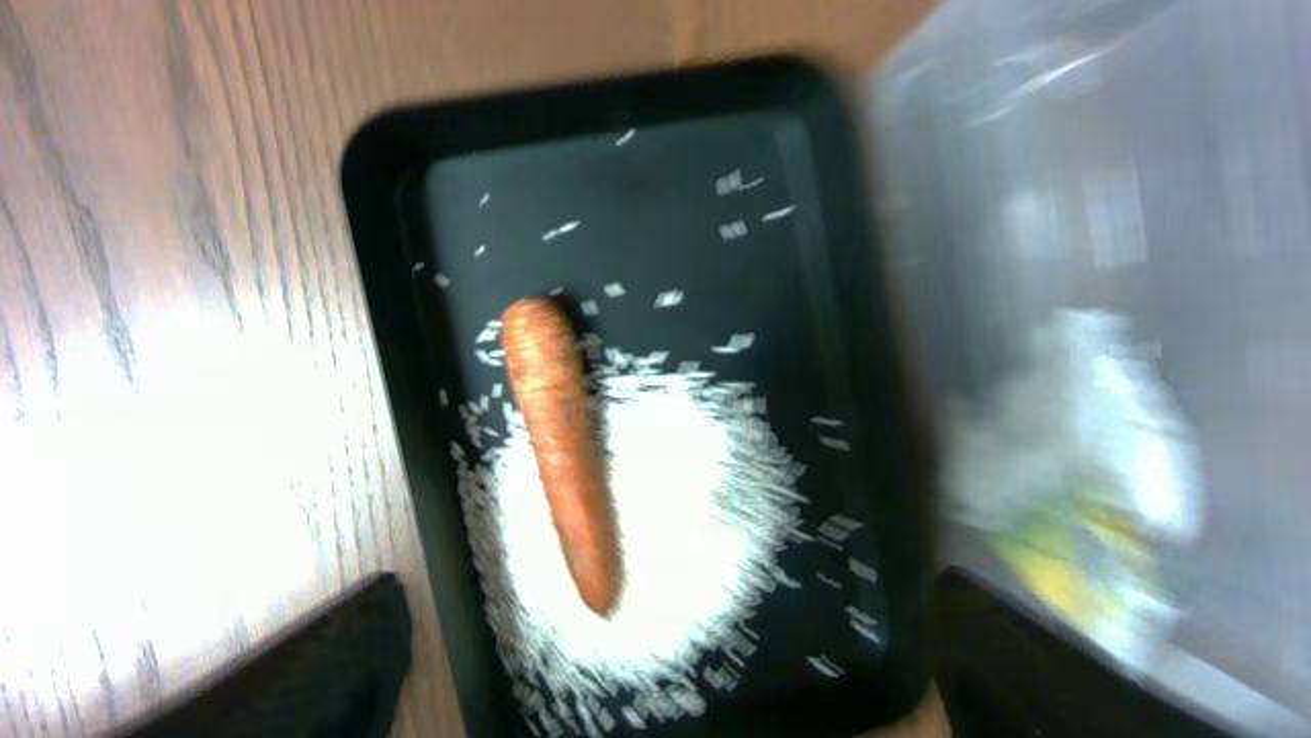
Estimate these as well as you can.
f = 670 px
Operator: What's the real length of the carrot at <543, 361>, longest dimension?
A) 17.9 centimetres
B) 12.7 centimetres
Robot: B) 12.7 centimetres
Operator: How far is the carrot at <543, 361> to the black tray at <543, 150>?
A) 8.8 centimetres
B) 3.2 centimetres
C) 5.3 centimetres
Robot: A) 8.8 centimetres
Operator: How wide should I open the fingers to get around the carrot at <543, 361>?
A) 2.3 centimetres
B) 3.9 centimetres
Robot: A) 2.3 centimetres
